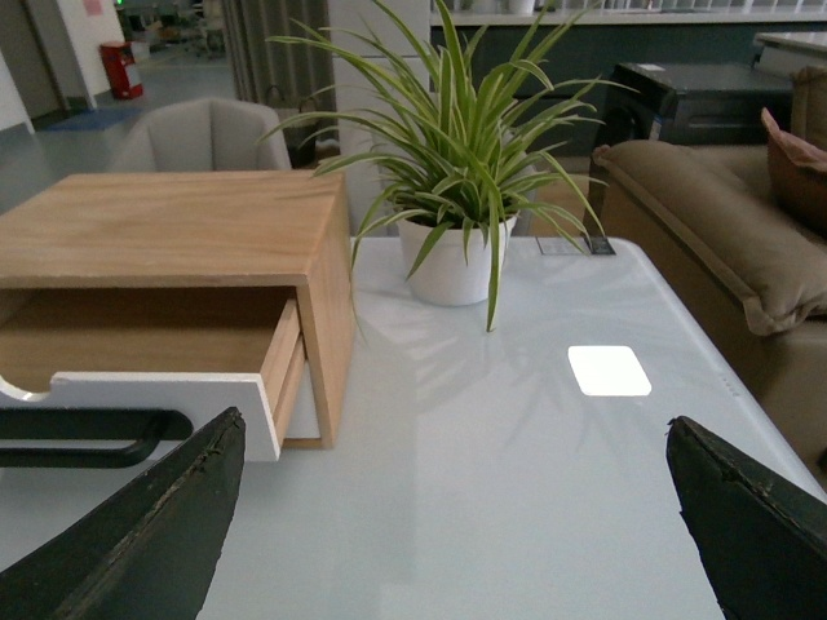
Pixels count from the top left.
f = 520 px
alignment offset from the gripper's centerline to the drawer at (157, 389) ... left: 0.18 meters and down: 0.14 meters
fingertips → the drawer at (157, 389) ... 0.29 meters
